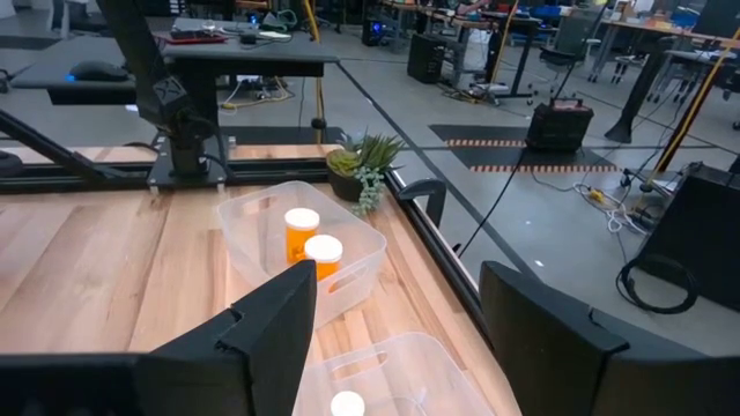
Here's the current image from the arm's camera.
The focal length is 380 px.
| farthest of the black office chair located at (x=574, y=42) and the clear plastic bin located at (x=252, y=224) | The black office chair. |
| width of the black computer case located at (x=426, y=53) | 43 cm. |
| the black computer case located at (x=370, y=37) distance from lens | 603 cm. |
